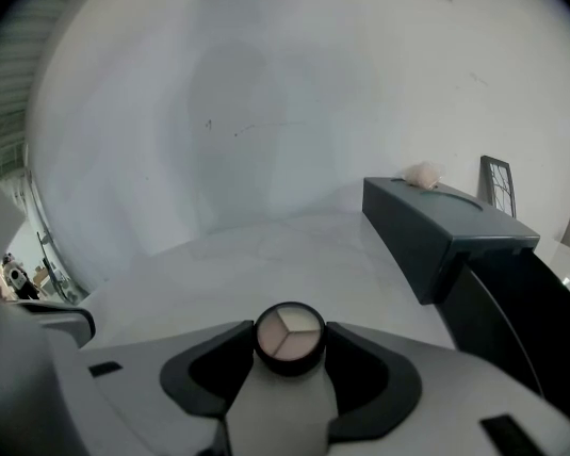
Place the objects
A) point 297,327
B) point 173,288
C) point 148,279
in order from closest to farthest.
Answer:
point 297,327 → point 173,288 → point 148,279

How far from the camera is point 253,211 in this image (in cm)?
34.9

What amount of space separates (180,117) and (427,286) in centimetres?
47.9

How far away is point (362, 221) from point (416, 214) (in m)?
0.149

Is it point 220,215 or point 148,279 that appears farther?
point 220,215

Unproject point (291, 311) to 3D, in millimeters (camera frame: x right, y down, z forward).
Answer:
(4, 57, 101)

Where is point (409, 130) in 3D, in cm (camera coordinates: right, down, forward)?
(22.5, -18.3, 22.7)

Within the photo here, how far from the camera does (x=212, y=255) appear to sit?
0.238 meters

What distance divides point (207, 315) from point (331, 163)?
11.84 inches

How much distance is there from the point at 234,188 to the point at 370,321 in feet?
1.071

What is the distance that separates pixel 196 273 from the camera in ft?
0.655

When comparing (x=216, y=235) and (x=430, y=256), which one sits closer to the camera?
(x=430, y=256)

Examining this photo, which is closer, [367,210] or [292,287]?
[292,287]

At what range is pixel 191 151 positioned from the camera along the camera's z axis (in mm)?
309

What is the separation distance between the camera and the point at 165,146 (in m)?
0.308

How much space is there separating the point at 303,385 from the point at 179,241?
474 mm

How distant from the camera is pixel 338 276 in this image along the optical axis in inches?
6.27

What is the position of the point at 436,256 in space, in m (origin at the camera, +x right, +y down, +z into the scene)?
(0.112, 0.019, 0.091)

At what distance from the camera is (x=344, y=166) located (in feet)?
0.922

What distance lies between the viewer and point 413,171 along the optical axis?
7.99 inches

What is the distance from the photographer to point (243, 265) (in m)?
0.201

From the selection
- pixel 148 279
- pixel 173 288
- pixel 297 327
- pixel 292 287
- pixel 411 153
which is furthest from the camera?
pixel 411 153

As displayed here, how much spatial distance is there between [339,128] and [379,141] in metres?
0.077
